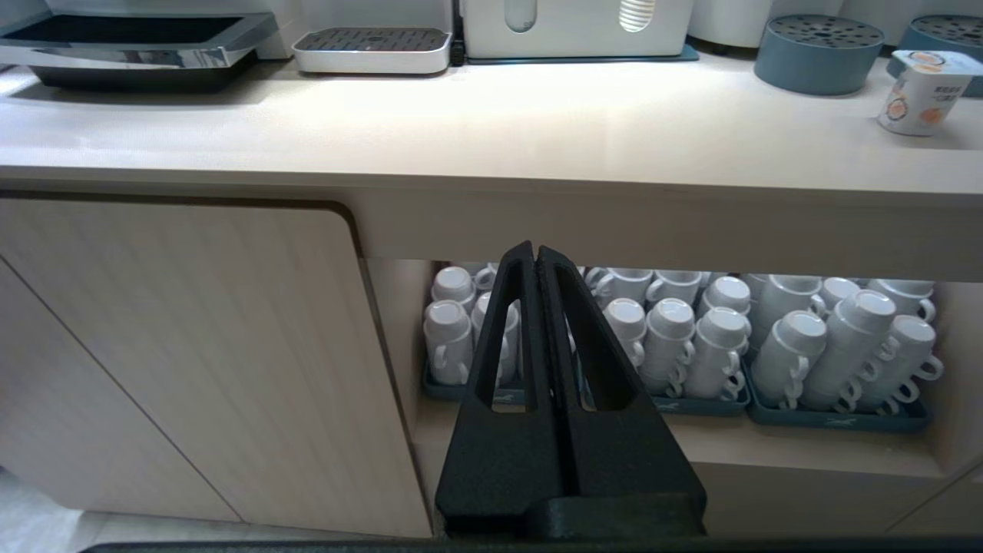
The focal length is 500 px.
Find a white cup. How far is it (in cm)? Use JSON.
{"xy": [445, 316], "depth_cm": 74.6}
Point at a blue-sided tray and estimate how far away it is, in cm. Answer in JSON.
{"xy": [912, 419], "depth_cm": 76.2}
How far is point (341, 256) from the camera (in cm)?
49.7
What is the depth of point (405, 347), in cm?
71.0
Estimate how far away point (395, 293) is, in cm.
64.0
